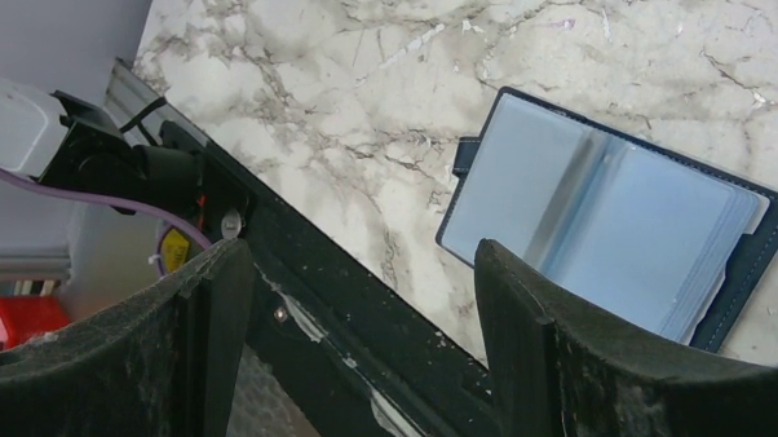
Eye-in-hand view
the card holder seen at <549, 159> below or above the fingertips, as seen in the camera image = Above.
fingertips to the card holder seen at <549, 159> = 17 centimetres.
